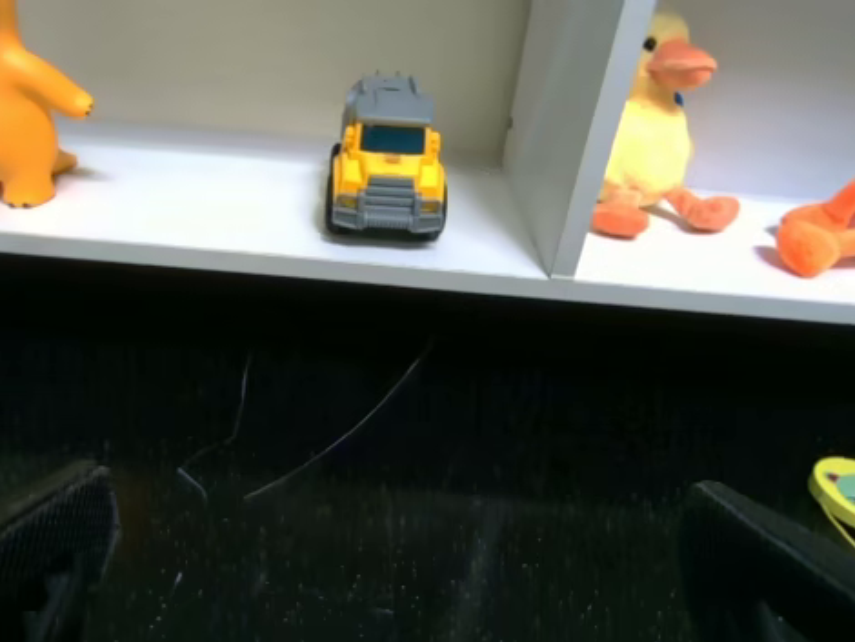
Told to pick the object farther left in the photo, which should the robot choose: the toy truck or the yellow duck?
The toy truck.
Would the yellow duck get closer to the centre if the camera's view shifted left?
No.
